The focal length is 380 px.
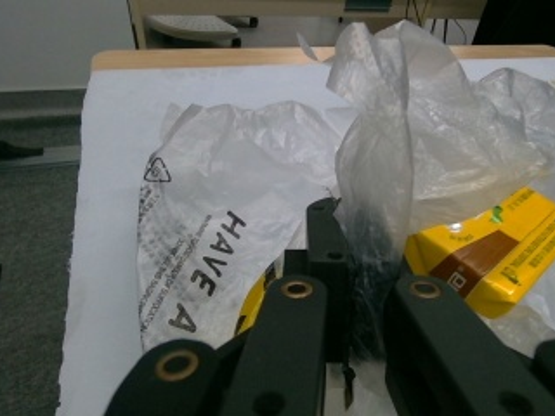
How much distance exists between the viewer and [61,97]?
1.392m

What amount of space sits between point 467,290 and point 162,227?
0.584 ft

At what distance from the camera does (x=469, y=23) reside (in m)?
1.733

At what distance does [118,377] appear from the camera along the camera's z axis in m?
0.194

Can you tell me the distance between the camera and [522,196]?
0.140 m

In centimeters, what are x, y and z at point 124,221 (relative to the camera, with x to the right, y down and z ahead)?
(-10.5, 0.9, 26.4)

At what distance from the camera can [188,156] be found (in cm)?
25.9

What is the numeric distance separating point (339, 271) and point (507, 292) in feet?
0.159

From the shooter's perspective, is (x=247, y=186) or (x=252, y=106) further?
(x=252, y=106)

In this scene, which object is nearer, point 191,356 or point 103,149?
point 191,356

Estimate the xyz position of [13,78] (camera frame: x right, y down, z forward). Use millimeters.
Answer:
(-888, -435, 1315)

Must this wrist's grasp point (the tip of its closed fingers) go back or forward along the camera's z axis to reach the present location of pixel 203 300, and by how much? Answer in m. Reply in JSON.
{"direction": "forward", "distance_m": 0.093}

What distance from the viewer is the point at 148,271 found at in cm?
21.6

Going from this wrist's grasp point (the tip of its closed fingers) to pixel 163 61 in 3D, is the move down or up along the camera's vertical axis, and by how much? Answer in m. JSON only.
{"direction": "up", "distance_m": 0.184}

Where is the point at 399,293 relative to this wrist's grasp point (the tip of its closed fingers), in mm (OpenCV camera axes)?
(7, 9, -41)

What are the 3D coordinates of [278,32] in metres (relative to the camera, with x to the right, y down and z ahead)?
(0.007, -0.972, 2.074)

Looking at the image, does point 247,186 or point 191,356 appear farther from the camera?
point 247,186

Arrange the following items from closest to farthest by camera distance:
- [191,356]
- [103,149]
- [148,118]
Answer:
[191,356] → [103,149] → [148,118]

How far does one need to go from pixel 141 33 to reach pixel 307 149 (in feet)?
4.150

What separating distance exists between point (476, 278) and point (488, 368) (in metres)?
0.054

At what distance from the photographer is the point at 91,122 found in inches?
13.43

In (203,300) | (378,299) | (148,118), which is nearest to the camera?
(378,299)

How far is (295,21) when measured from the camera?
221.7cm

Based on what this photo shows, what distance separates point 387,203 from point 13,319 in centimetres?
102.3

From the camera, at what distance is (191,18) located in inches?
71.00

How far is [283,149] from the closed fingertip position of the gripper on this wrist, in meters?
0.187

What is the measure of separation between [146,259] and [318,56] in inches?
15.71
